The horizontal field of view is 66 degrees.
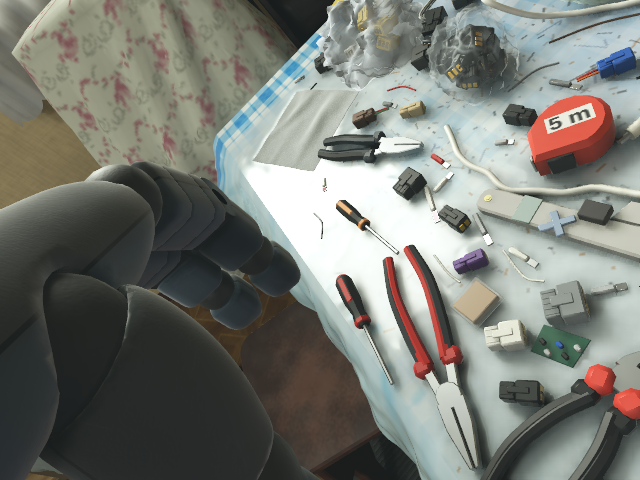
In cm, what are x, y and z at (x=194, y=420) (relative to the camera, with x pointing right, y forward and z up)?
(-1.8, 7.1, -2.6)

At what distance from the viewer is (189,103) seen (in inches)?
38.92

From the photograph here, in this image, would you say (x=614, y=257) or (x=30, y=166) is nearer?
(x=614, y=257)

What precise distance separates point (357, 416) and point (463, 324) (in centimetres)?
42.2

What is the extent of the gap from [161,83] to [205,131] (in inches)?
4.96

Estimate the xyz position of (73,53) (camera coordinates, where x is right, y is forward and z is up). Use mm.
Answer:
(-485, 976, 367)

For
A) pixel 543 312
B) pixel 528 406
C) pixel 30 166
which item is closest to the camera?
pixel 528 406

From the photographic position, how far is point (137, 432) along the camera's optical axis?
0.218 ft

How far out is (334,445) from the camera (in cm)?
80.6

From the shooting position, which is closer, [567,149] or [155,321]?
[155,321]

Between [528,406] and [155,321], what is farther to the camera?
[528,406]

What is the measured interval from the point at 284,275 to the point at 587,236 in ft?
1.083

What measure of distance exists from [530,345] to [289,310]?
25.62 inches

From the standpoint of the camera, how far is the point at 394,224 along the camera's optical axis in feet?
1.795

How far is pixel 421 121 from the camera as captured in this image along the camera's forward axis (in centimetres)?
60.2

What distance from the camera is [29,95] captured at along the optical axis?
132.2cm

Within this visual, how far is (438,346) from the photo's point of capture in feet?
1.425

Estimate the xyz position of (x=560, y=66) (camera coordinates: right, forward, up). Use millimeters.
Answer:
(253, 522, 183)

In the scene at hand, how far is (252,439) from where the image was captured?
7.8 centimetres

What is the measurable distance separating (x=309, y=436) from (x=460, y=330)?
0.488 metres

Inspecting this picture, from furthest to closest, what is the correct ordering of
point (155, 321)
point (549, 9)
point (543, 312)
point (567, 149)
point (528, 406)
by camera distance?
point (549, 9) → point (567, 149) → point (543, 312) → point (528, 406) → point (155, 321)

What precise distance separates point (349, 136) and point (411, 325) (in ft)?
0.941

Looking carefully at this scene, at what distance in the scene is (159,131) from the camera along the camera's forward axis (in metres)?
1.014
